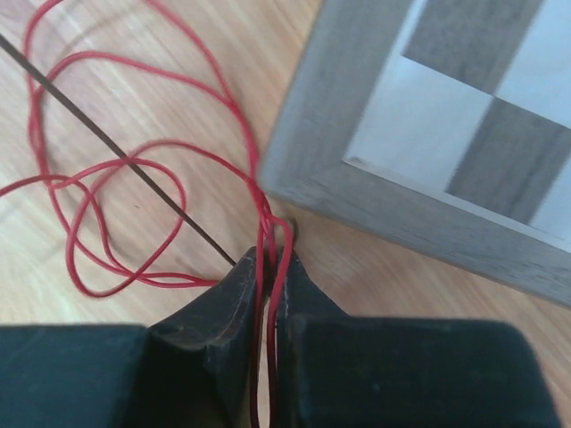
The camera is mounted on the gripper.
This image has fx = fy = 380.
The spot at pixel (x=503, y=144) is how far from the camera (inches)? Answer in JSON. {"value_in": 4}
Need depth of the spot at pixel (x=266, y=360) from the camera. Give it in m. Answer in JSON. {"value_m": 0.16}
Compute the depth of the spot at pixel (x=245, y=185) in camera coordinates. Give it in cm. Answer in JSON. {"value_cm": 14}
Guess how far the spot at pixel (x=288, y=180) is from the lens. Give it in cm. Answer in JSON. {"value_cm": 12}
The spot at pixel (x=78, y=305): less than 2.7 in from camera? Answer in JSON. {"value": false}
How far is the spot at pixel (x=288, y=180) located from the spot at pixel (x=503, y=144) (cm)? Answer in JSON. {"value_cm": 7}
